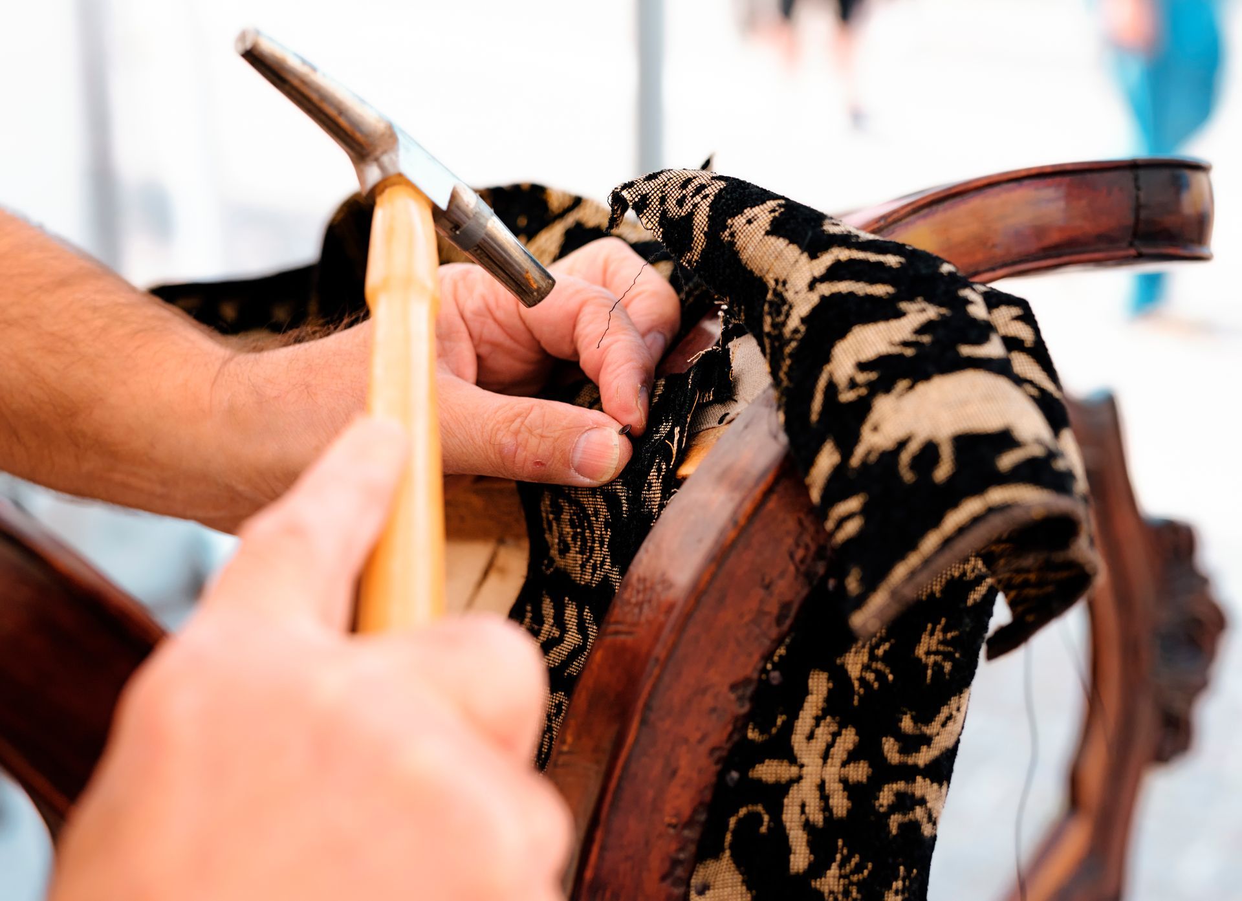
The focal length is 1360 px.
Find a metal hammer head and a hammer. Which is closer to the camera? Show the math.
Metal hammer head: at (402, 160), depth ≈ 42.7 cm
Hammer: at (402, 312), depth ≈ 37.0 cm
Comparison: 37.0 < 42.7
Answer: hammer
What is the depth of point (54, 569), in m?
0.57
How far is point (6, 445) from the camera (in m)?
0.64
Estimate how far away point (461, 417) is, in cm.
51.7
